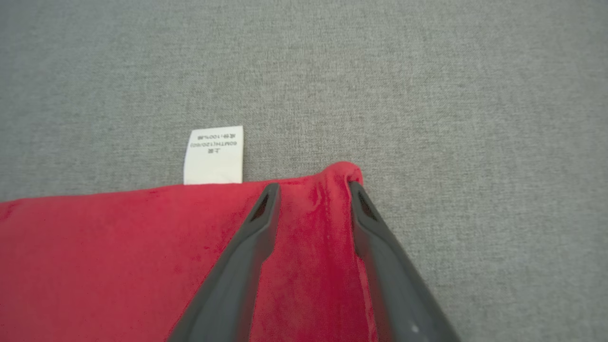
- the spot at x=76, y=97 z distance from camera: 12.6 centimetres
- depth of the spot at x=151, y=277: 10.4 centimetres
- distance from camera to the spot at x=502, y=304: 10.4 centimetres
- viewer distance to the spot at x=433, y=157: 11.9 centimetres
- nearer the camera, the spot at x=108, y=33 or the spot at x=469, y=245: the spot at x=469, y=245
